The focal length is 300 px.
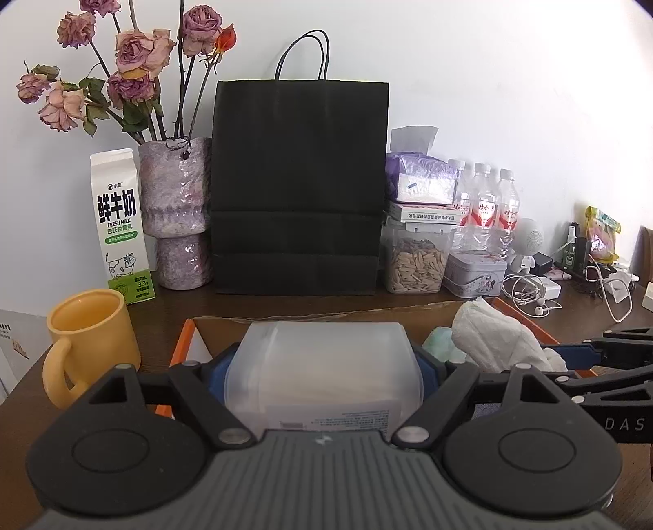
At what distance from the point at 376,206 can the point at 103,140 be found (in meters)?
0.54

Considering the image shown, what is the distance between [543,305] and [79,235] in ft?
3.09

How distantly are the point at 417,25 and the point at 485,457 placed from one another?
64.3 centimetres

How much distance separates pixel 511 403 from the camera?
6.5 cm

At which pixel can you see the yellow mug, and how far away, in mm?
[88,334], 207 mm

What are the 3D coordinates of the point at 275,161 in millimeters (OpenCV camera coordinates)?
(-69, -155, 405)

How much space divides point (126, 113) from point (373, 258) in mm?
442

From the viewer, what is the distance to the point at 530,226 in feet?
1.73

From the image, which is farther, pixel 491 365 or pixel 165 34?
pixel 165 34

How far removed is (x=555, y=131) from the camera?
50.5 centimetres

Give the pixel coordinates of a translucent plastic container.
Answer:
(325, 367)

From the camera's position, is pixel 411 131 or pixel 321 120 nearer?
pixel 321 120

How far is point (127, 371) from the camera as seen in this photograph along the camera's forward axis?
82mm

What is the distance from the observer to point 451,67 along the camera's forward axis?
45.2 cm

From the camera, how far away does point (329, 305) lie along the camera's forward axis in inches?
17.47

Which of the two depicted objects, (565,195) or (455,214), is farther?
(565,195)

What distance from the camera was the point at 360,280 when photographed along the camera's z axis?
0.47 meters

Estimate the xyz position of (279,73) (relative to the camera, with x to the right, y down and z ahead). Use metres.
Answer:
(-0.075, -0.330, 0.424)

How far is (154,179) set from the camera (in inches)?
14.85
